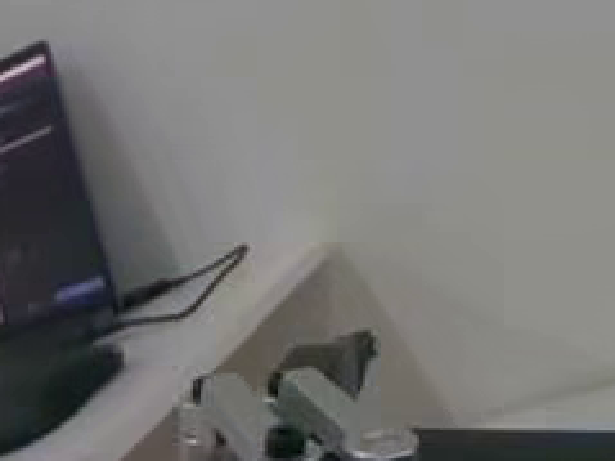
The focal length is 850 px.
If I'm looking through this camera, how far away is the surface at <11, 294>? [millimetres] ~869 millimetres
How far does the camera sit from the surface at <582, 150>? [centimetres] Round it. ~66 centimetres
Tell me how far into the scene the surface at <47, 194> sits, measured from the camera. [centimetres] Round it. ~84 centimetres
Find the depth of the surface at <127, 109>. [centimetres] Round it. ~83 centimetres
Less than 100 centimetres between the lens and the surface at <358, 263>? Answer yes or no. yes
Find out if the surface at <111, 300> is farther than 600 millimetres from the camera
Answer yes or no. yes
